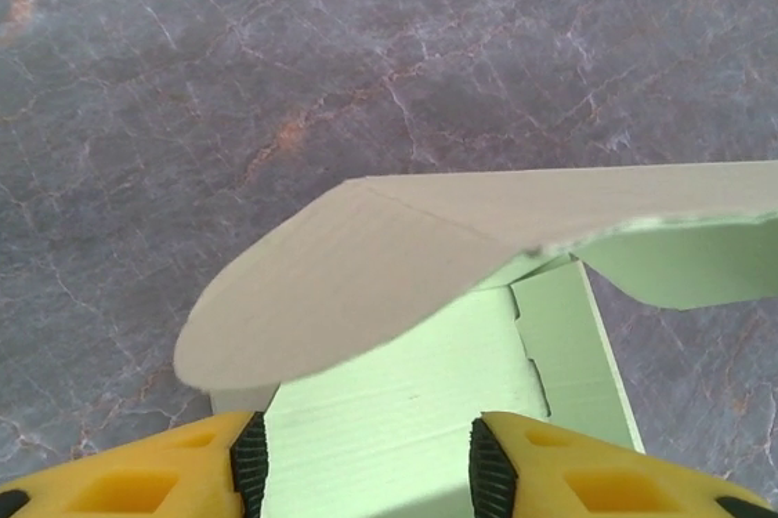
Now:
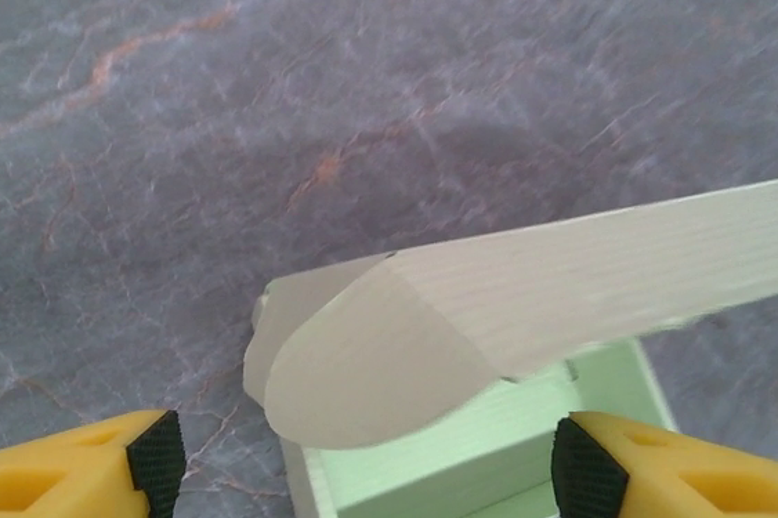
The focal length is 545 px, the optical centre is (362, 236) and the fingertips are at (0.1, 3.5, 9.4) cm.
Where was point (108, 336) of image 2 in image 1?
[33, 325]
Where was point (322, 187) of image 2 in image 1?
[285, 155]
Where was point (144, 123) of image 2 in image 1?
[77, 72]
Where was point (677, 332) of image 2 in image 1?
[643, 315]
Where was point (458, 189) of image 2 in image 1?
[431, 162]
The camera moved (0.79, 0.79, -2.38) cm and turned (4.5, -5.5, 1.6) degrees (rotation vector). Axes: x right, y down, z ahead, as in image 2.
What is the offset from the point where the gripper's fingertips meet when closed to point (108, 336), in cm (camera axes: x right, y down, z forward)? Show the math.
In image 1: (33, 325)
Lens distortion: small
With the camera's turn undone = (33, 325) rotated by (-4.5, 5.5, -1.6) degrees = (99, 372)
Parallax in y = 372 - 336 = 36 px
Pixels from centre = 372 - 236 = 136 px
Depth = (focal length * move down - pixels from centre * move ahead) / parallax = (545 * 0.79 - 136 * (-2.38)) / 36 = (430.55 - (-323.68)) / 36 = 754.23 / 36 = 21.0 cm
Right of the camera = (x - centre x) * depth / focal length = (108 - 362) * 21.0 / 545 = -9.8 cm
Down from the camera = (y - centre y) * depth / focal length = (336 - 236) * 21.0 / 545 = 3.9 cm
Offset = (right, down, depth) - fingertips = (-9.8, 3.9, 21.0) - (0.1, 3.5, 9.4) = (-9.9, 0.4, 11.6) cm
If I closed now, would that point be between the fingertips? no
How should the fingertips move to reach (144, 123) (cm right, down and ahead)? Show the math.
In image 1: (77, 72)
Lens distortion: small
With the camera's turn undone = (77, 72) rotated by (-4.5, 5.5, -1.6) degrees = (142, 130)
Parallax in y = 130 - 123 = 7 px, too small to triangulate
Depth ~ 24.7 cm
Right of the camera = (x - centre x) * depth / focal length = (144 - 362) * 24.7 / 545 = -9.9 cm
Down from the camera = (y - centre y) * depth / focal length = (123 - 236) * 24.7 / 545 = -5.1 cm
Offset = (right, down, depth) - fingertips = (-9.9, -5.1, 24.7) - (0.1, 3.5, 9.4) = (-10.0, -8.6, 15.3) cm
If I closed now, would that point be between the fingertips? no
